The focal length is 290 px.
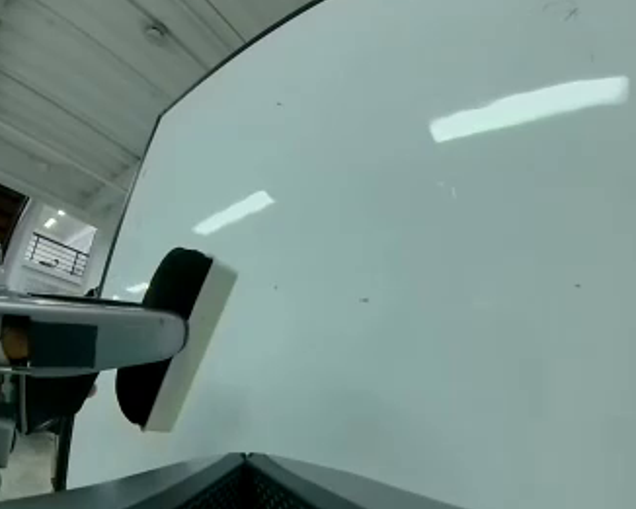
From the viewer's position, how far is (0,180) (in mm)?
1917

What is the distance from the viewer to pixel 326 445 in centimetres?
16.3

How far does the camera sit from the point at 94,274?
8.782ft

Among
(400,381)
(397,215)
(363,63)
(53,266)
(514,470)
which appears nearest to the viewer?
(514,470)

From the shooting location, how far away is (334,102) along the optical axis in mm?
295

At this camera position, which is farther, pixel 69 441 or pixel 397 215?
pixel 69 441

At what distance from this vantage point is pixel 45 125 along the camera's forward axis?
68.10 inches

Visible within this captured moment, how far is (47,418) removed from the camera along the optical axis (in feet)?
0.369

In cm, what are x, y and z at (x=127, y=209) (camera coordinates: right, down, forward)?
(-36.4, -10.3, 50.9)

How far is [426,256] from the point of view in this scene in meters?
0.187

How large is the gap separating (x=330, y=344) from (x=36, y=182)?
137.35 inches

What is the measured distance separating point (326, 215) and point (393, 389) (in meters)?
0.140

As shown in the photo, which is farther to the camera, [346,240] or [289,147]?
[289,147]

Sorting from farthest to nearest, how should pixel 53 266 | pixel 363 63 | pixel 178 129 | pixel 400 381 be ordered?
pixel 53 266 → pixel 178 129 → pixel 363 63 → pixel 400 381

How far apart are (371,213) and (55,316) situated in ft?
0.666

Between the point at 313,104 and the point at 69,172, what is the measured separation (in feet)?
10.493

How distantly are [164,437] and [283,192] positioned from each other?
274 mm

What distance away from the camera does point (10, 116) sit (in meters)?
1.533

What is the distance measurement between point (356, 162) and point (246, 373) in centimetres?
19.4

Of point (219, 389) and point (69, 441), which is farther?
point (69, 441)

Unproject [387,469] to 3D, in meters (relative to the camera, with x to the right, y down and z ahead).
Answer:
(0.045, 0.119, 0.141)

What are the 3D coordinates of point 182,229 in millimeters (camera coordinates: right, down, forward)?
(-171, -38, 356)

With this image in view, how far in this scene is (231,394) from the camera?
21.5cm
